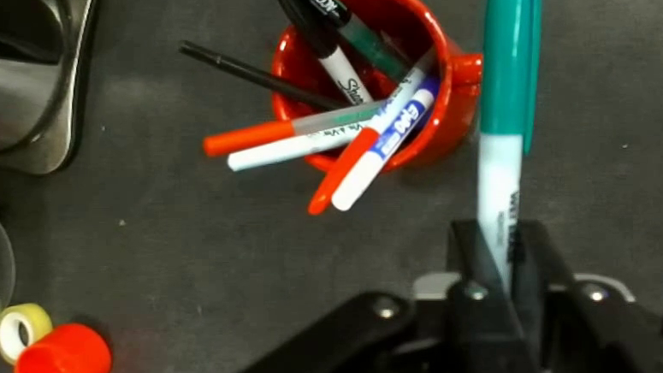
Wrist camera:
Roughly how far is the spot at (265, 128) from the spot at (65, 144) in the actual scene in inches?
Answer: 9.3 inches
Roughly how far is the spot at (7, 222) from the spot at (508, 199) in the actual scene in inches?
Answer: 18.6 inches
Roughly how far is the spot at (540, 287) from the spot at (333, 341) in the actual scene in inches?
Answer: 2.2 inches
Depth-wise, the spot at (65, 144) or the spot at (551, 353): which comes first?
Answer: the spot at (551, 353)
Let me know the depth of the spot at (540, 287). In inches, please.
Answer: 5.5 inches
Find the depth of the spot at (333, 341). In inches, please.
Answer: 4.3 inches
